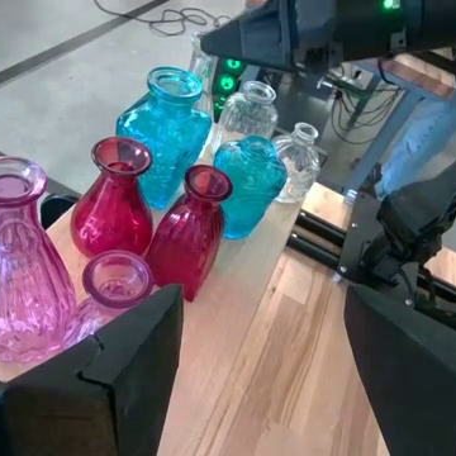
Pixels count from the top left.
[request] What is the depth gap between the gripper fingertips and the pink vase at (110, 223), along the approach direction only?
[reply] About 0.206 meters along the axis.
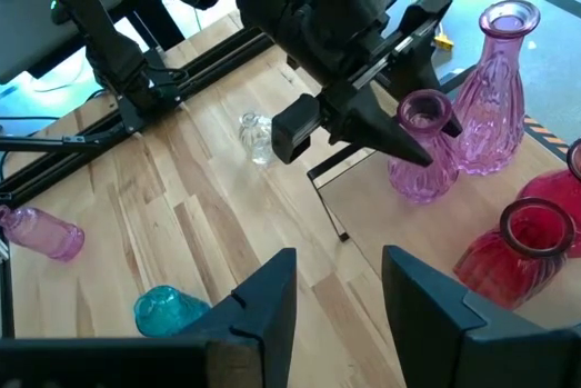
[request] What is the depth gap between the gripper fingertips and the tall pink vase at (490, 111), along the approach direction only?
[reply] About 0.194 meters along the axis.
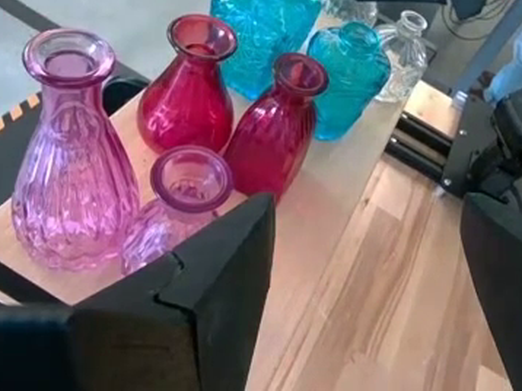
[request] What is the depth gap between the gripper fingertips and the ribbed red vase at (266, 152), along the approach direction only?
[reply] About 0.197 meters along the axis.
